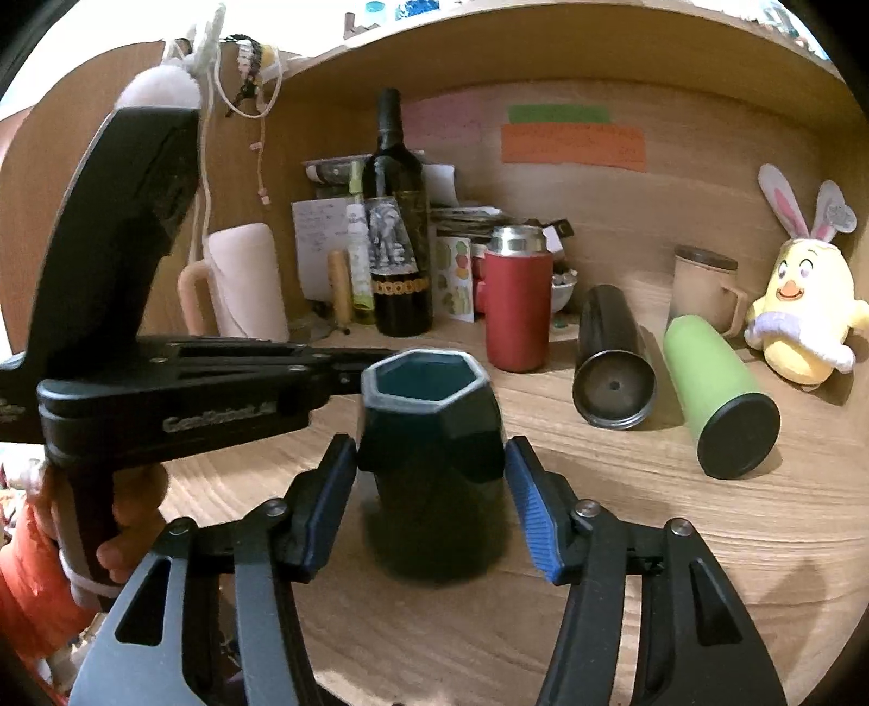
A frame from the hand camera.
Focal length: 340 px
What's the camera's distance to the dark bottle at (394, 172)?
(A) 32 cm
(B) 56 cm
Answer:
A
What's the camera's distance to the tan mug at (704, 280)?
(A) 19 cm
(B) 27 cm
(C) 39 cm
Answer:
B
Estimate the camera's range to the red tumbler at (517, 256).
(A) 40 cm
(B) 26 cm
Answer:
B
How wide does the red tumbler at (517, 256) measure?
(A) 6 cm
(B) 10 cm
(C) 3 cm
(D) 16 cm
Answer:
A
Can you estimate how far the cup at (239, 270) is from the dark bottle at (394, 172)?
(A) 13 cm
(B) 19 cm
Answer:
B
